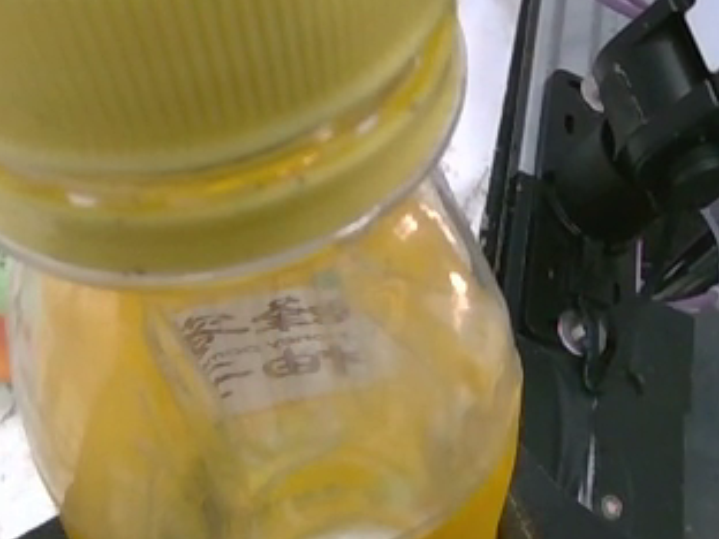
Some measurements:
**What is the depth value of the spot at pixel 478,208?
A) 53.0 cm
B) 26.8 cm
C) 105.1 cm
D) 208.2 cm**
A

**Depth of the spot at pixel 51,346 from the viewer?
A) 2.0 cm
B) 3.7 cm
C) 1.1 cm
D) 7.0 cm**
D

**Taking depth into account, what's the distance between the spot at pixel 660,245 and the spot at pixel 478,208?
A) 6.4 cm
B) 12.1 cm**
B

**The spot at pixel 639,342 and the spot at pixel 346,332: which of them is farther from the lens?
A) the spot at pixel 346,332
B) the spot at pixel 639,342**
B

